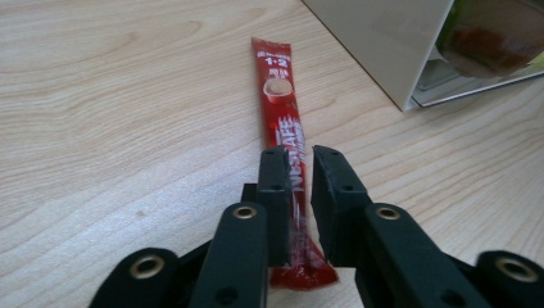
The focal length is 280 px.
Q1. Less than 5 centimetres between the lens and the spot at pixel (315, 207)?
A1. Nope

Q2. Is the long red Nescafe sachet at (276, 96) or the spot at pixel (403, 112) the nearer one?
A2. I'd say the long red Nescafe sachet at (276, 96).

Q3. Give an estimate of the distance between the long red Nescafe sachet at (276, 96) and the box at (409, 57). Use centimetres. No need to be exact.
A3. About 8 centimetres, straight-line.

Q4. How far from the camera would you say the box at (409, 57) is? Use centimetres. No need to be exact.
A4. 15 centimetres or so.

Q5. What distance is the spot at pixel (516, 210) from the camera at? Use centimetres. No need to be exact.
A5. Somewhere near 15 centimetres.

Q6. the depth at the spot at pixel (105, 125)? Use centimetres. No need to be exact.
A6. Roughly 14 centimetres from the viewpoint.

